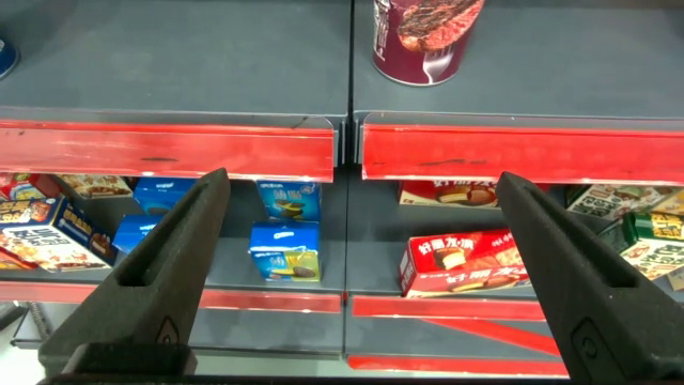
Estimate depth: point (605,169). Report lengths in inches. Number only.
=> 9.7
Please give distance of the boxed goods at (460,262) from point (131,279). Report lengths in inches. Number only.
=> 18.8
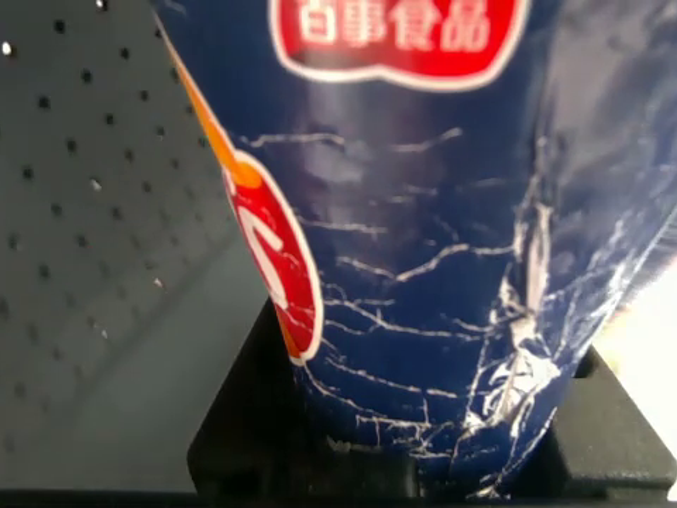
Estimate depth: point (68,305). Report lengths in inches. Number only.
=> 10.9
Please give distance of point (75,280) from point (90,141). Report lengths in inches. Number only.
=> 3.2
